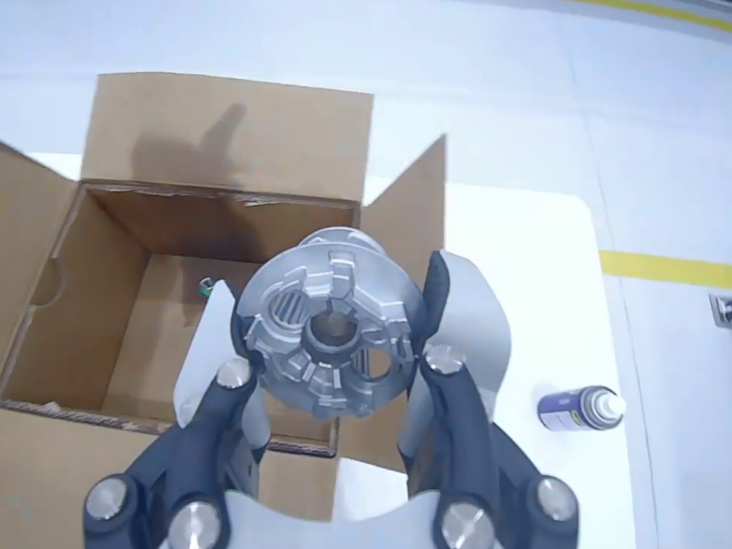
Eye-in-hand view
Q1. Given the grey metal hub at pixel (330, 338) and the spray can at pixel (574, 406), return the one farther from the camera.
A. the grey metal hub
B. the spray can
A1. B

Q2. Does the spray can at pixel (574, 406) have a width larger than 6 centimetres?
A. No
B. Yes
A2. A

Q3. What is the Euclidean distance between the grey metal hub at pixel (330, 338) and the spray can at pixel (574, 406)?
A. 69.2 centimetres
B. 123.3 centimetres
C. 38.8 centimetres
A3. C

